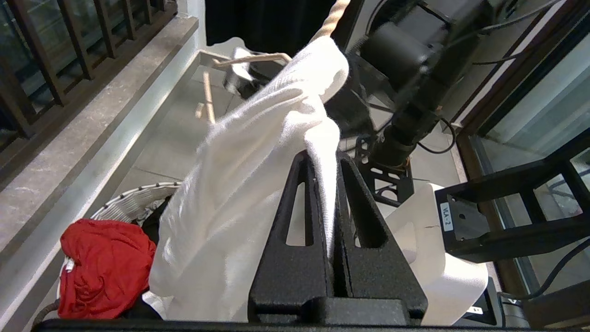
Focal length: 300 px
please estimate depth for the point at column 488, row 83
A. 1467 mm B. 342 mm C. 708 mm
A.
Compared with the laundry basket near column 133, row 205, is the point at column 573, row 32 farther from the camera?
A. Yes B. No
A.
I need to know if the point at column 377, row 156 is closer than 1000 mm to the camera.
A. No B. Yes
B.
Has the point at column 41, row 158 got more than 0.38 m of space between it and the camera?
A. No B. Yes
B.
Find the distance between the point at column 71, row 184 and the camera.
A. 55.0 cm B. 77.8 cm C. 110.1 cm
B.
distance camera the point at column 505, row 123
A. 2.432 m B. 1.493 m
B.
